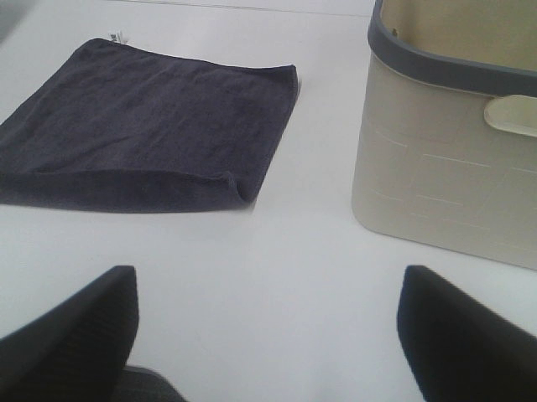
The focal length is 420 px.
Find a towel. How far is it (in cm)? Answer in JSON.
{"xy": [152, 126], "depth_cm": 51.8}
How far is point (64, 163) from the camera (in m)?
0.478
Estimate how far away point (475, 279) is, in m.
0.383
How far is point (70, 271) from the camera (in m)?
0.394
